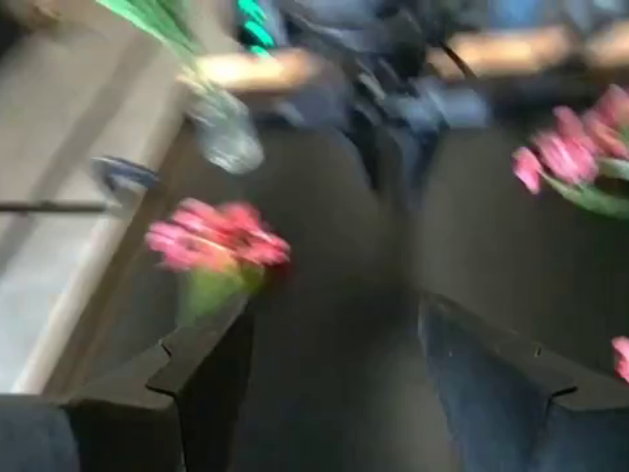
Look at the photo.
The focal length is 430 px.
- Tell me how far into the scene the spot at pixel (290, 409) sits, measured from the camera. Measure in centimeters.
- 39.2 cm
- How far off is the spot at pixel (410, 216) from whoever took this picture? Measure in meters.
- 0.515 m
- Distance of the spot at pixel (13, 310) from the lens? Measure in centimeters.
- 164.2 cm
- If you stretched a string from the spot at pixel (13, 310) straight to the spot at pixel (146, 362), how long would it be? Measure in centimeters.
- 198.4 cm
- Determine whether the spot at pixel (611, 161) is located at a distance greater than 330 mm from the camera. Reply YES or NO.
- YES
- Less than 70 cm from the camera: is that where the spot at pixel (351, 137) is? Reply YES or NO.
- YES
